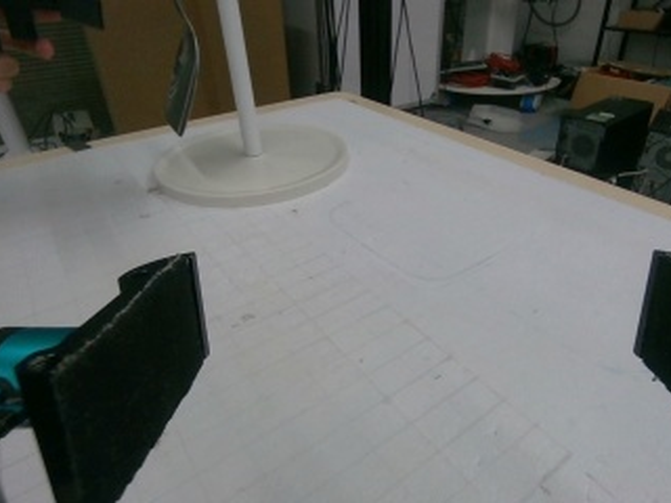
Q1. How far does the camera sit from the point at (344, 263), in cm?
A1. 34.7 cm.

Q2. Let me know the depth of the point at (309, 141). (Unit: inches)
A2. 21.2 in.

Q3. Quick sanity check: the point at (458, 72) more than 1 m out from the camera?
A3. Yes.

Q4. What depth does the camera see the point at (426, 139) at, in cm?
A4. 56.1 cm.

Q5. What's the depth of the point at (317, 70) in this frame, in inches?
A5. 90.5 in.

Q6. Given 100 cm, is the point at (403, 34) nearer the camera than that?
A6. No.

